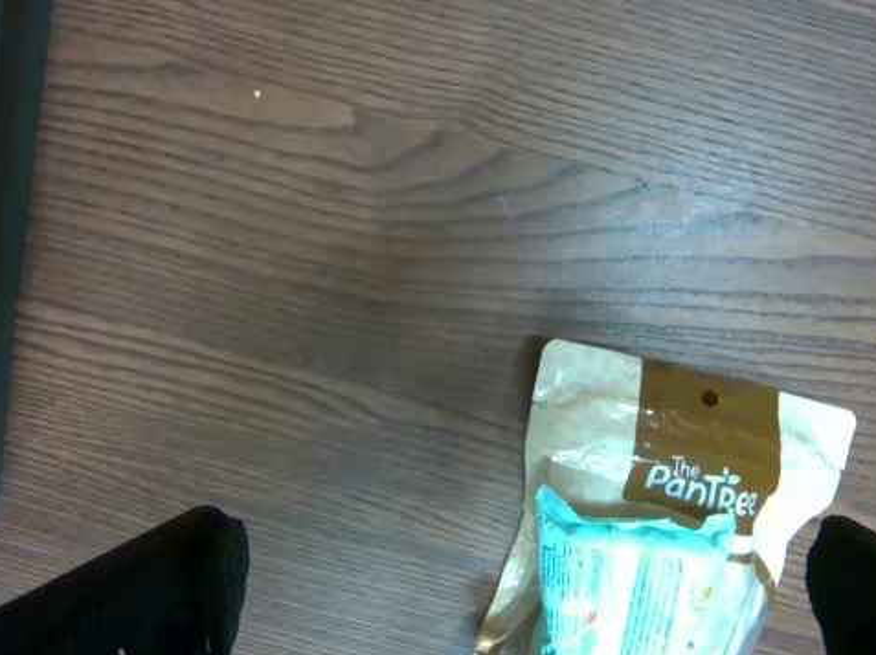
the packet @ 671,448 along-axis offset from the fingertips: 12.7 cm
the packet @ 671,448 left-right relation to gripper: right
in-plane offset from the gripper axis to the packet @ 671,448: right 6.2 cm / down 7.8 cm
